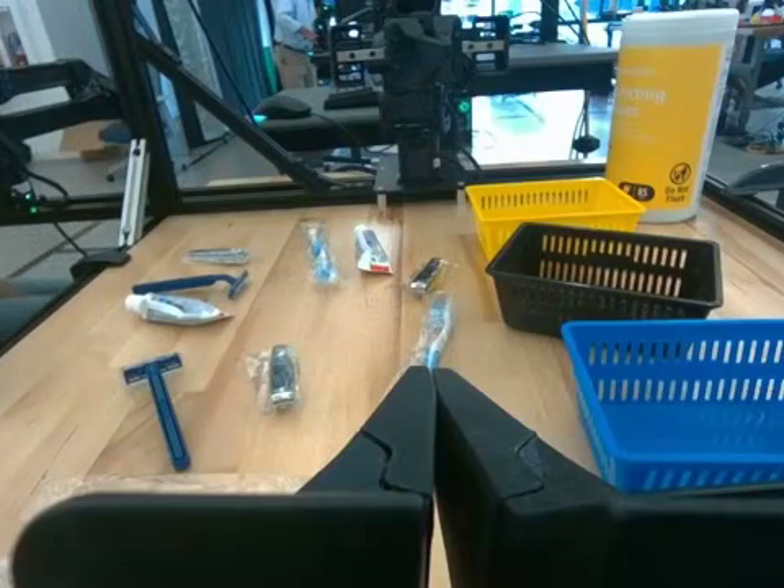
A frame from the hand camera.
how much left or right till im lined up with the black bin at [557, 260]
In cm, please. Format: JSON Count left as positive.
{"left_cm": -14.4}
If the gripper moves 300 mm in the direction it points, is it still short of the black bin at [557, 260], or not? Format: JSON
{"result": true}
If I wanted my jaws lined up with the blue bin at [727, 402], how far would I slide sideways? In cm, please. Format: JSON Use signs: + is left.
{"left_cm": -19.5}
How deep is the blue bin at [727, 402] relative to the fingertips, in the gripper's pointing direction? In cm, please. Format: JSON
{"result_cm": 17.9}
